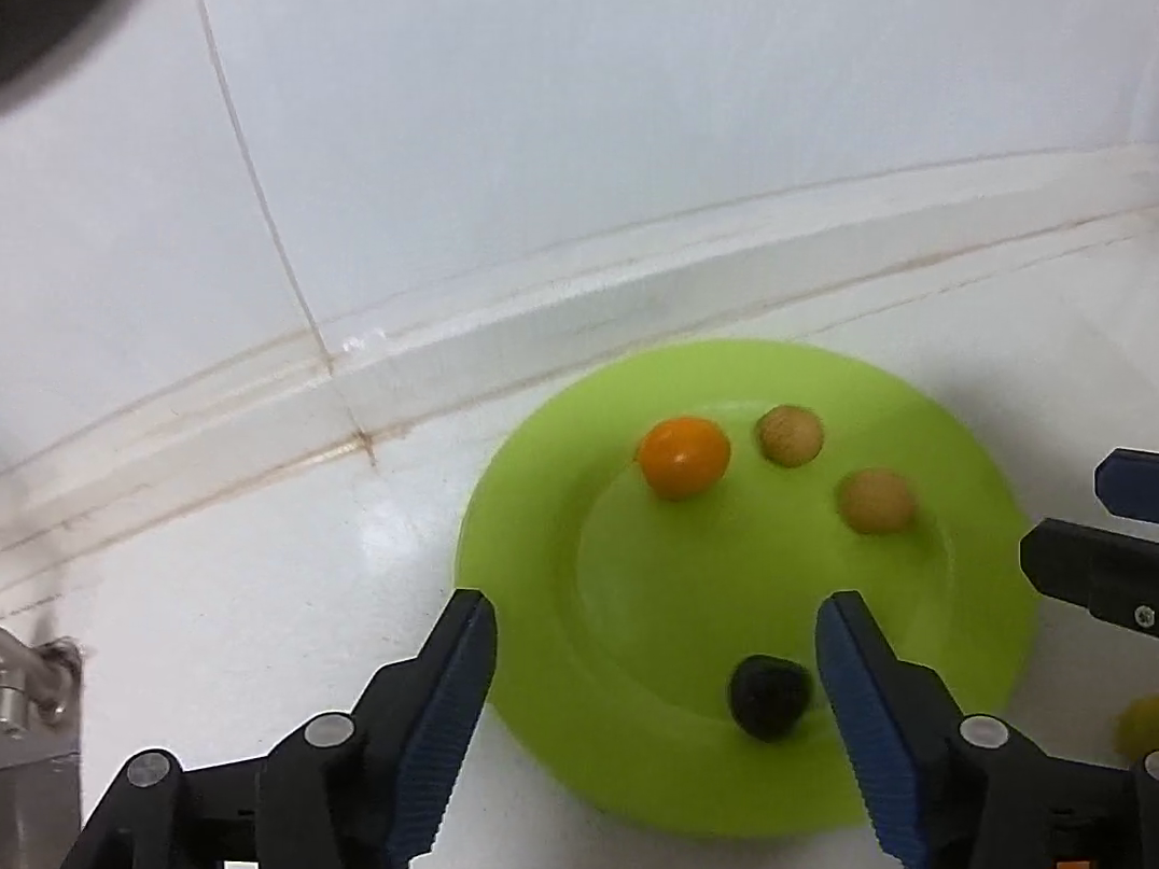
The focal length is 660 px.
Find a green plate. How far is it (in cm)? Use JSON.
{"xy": [946, 446], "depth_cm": 26.6}
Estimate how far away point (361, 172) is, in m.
0.24
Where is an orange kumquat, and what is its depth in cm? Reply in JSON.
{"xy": [682, 456], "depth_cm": 25.5}
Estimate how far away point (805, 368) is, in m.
0.30
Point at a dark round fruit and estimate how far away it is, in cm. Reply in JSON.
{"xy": [772, 696], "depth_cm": 19.0}
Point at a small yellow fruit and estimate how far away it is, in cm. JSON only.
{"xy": [1148, 726], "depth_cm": 16.9}
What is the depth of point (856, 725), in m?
0.09
